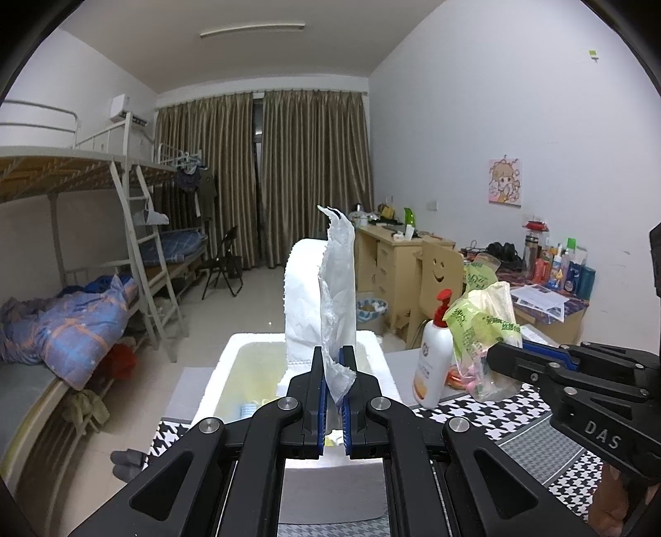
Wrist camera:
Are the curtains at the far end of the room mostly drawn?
Yes, they are mostly drawn, with just a narrow gap between them.

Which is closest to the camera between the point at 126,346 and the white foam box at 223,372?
The white foam box at 223,372.

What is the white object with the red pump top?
It is a pump bottle.

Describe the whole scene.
This is a dorm-like room with metal bunk beds along the left wall and wooden desks with assorted items along the right. Long curtains hang at the far end. In the foreground, a black gripper holds a piece of white, crinkled material above an open white box on a patterned surface.

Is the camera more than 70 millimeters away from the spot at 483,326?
Yep.

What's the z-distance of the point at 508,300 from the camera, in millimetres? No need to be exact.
139 millimeters.

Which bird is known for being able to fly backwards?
The hummingbird

